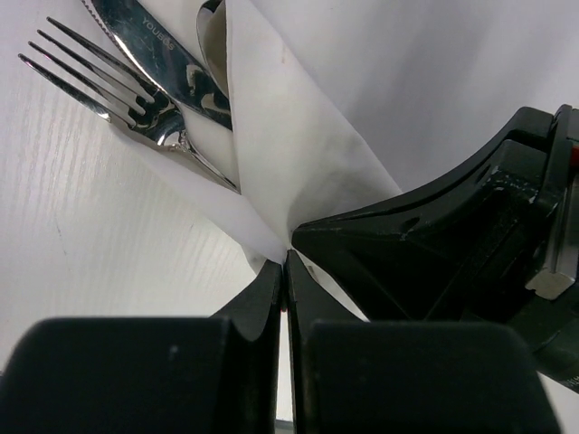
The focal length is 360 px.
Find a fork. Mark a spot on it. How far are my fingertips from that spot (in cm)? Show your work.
Where the fingertips would meet: pixel (282, 262), depth: about 14.9 cm
Fork: pixel (154, 121), depth: about 17.1 cm
Forward = object depth - fingertip depth = 17.1 - 14.9 = 2.2 cm
Right of the fingertips: about -6.2 cm
Down from the fingertips: about -6.5 cm
Total distance = sqrt(forward^2 + right^2 + down^2) = sqrt(2.2^2 + (-6.2)^2 + (-6.5)^2) = 9.2 cm
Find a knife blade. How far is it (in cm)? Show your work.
Pixel: (128, 23)
Edges: (145, 75), (178, 43)
Span in the image = sqrt((178 - 145)^2 + (75 - 43)^2) = 46 px
Actual span: about 2.1 cm
Distance from the camera = focal length * actual span / span in the image = 360 * 2.1 / 46 = 16.4 cm
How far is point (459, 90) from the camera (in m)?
0.196
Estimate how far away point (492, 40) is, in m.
0.190
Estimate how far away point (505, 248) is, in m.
0.102
